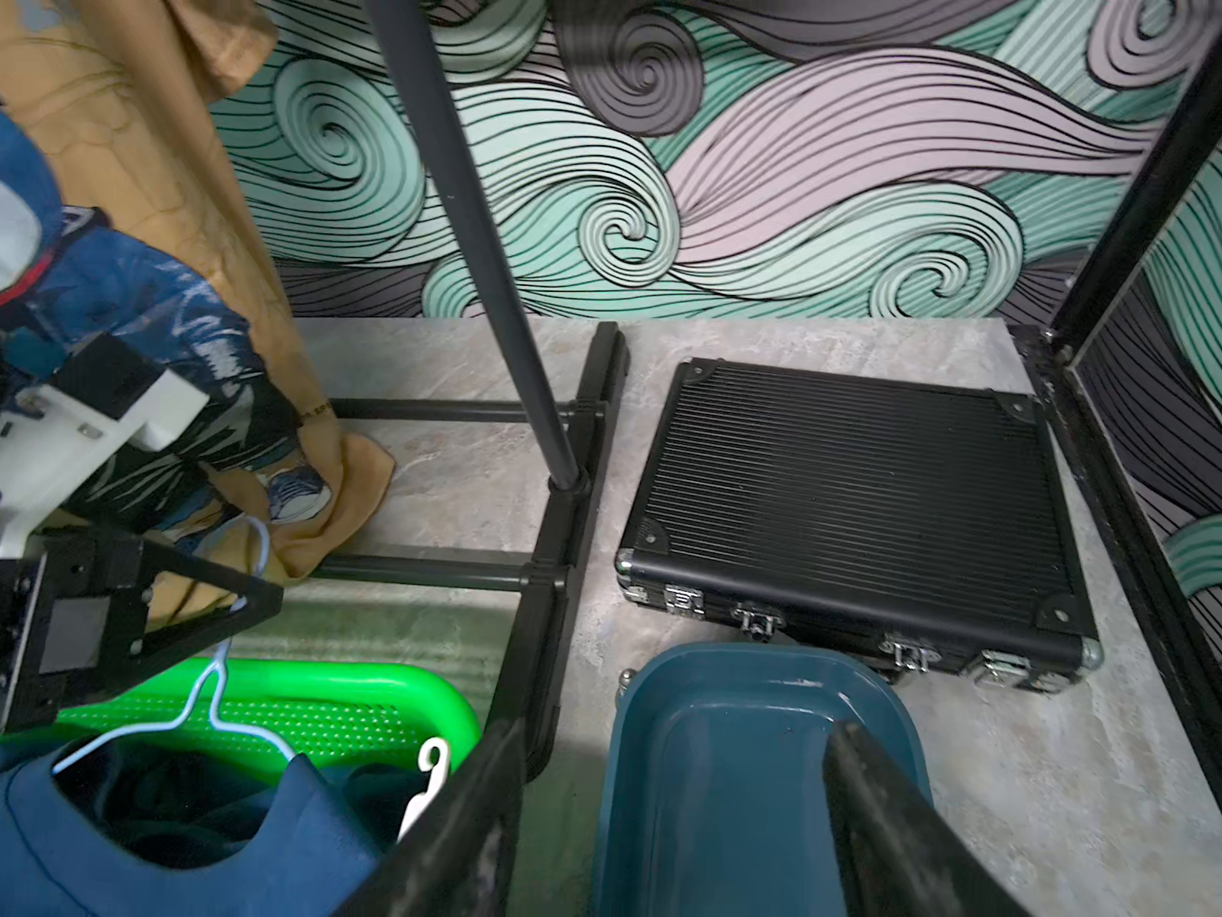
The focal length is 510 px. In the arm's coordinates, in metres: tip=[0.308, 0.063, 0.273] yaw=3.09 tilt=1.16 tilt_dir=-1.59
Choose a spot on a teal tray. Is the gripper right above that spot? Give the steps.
Teal tray: at (709, 792)
Going straight down, the gripper lands at: (690, 864)
Error right in the image ≈ 0.012 m
Error up in the image ≈ 0.033 m
Image right, in the arm's axes = (cos(yaw), sin(yaw)) = (cos(3.09), sin(3.09)) = (-0.999, 0.052)
Image up, in the arm's axes = (-sin(yaw), cos(yaw)) = (-0.052, -0.999)
Move = error right · image right + error up · image up = 0.012 · (-0.999, 0.052) + 0.033 · (-0.052, -0.999) = (-0.014, -0.032) m
Goal = tip + move = (0.308, 0.063) + (-0.014, -0.032) = (0.294, 0.031) m
Distance to move = √((-0.014)² + (-0.032)²) = 0.035 m
Lined up (within 0.02 m)? 0.035 ≥ 0.02, so no
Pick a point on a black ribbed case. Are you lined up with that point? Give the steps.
Black ribbed case: at (854, 510)
Going straight down, the gripper lands at: (690, 864)
Error right in the image ≈ 0.119 m
Error up in the image ≈ 0.181 m
Image right, in the arm's axes = (cos(yaw), sin(yaw)) = (cos(3.09), sin(3.09)) = (-0.999, 0.052)
Image up, in the arm's axes = (-sin(yaw), cos(yaw)) = (-0.052, -0.999)
Move = error right · image right + error up · image up = 0.119 · (-0.999, 0.052) + 0.181 · (-0.052, -0.999) = (-0.128, -0.175) m
Goal = tip + move = (0.308, 0.063) + (-0.128, -0.175) = (0.180, -0.112) m
Distance to move = √((-0.128)² + (-0.175)²) = 0.217 m
Lined up (within 0.02 m)? 0.217 ≥ 0.02, so no
